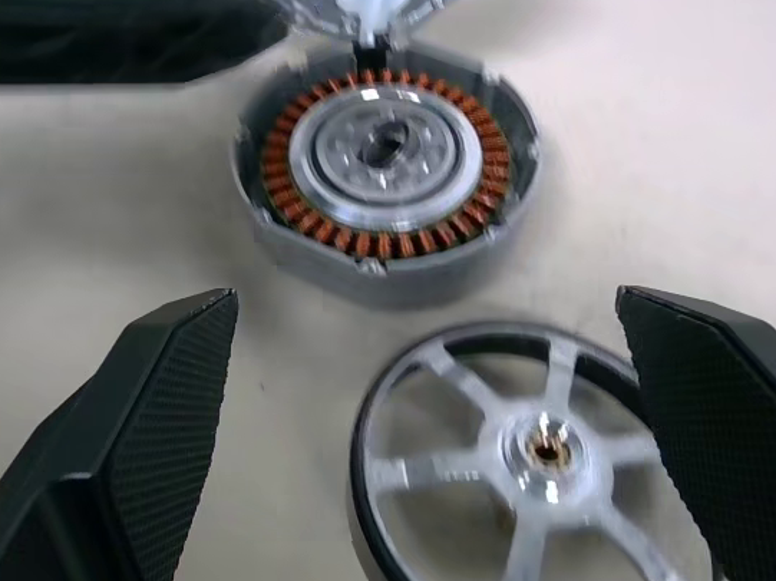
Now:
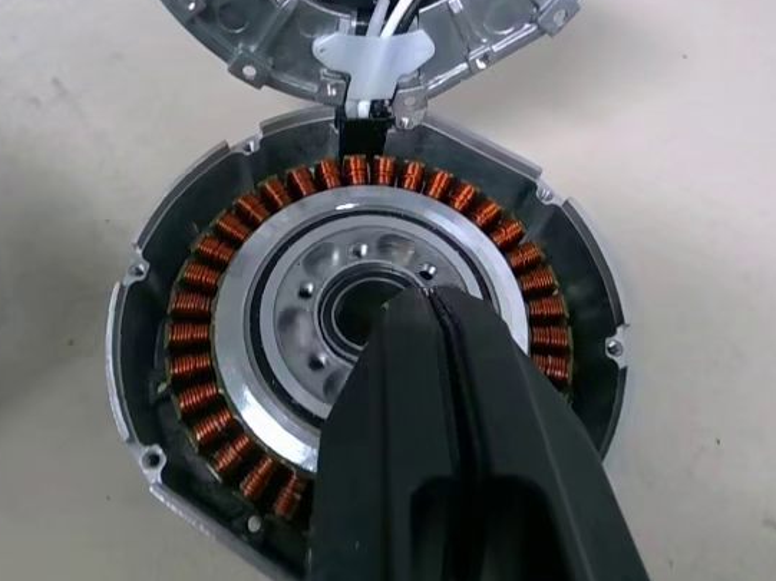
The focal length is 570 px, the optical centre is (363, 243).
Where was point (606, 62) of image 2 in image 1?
[539, 18]
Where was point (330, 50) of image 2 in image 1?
[347, 3]
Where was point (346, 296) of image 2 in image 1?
[370, 144]
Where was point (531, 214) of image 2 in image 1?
[483, 95]
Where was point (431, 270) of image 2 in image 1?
[421, 127]
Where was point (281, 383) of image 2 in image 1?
[333, 184]
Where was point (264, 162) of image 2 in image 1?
[310, 78]
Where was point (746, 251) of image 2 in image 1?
[643, 123]
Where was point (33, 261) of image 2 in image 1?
[164, 161]
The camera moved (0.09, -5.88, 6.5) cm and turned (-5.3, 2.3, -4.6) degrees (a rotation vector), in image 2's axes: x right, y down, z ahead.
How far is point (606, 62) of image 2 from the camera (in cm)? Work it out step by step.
Same point in image 1: (539, 18)
Lens distortion: small
Corrected for the turn = (539, 18) rotated by (5.3, -2.3, 4.6) degrees = (541, -27)
Disparity in y = -27 - 62 = -89 px
Pixels from centre = -27 - 243 = -270 px
Depth = (focal length * move down - pixels from centre * move ahead) / disparity = (570 * (-5.88) - (-270) * 6.5) / (-89) = (-3351.6 - (-1755)) / (-89) = -1596.6 / (-89) = 17.9 cm
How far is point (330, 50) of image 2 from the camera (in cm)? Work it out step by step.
Same point in image 1: (347, 3)
Lens distortion: small
Corrected for the turn = (347, 3) rotated by (5.3, -2.3, 4.6) degrees = (345, -64)
Disparity in y = -64 - 50 = -114 px
Pixels from centre = -64 - 243 = -307 px
Depth = (focal length * move down - pixels from centre * move ahead) / disparity = (570 * (-5.88) - (-307) * 6.5) / (-114) = (-3351.6 - (-1995.5)) / (-114) = -1356.1 / (-114) = 11.9 cm
